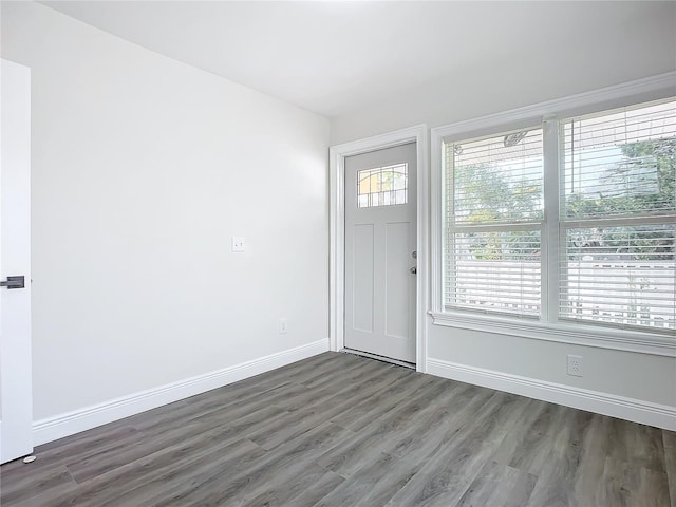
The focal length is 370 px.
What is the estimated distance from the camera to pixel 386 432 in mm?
2213

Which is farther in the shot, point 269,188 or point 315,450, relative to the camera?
point 269,188

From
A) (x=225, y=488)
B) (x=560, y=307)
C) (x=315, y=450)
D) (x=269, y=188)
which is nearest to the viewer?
(x=225, y=488)

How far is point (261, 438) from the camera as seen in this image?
2.15 metres

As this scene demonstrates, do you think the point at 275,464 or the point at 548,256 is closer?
the point at 275,464

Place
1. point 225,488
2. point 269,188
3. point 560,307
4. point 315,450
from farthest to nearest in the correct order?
point 269,188, point 560,307, point 315,450, point 225,488

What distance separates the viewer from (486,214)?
9.62ft

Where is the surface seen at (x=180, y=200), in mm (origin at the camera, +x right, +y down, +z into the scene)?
(-1154, -390, 2709)

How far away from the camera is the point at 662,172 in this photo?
223 centimetres

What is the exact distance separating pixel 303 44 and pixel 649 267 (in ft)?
8.61

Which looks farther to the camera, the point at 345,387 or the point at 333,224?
the point at 333,224

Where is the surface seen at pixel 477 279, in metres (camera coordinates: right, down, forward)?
(1.12, 0.21, 2.98)

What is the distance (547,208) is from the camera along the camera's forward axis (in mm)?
2625

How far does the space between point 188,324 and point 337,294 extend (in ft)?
5.24

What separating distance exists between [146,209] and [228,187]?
684mm

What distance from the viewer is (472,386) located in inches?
115

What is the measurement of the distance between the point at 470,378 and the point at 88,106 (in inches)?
130

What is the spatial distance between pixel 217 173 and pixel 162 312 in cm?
113

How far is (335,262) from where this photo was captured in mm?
3895

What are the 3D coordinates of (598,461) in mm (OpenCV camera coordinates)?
(1335, 1064, 1901)

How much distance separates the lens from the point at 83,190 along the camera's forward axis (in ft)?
7.38

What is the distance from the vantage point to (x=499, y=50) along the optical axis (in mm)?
2627

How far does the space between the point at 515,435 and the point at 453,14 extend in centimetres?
251
